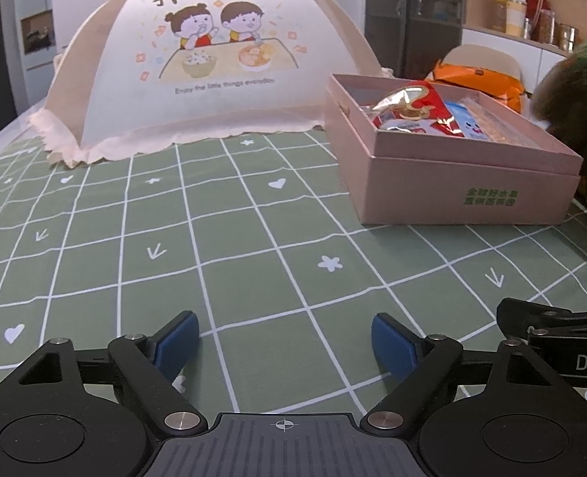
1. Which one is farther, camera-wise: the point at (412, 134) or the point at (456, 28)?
the point at (456, 28)
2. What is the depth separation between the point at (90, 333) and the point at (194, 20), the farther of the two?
roughly 19.8 cm
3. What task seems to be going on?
The gripper seems to be moving over a table, perhaps to pick up or put away packaged items.
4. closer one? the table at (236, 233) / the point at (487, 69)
the table at (236, 233)
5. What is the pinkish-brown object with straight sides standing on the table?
It is an open box with packets inside.
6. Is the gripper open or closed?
Open
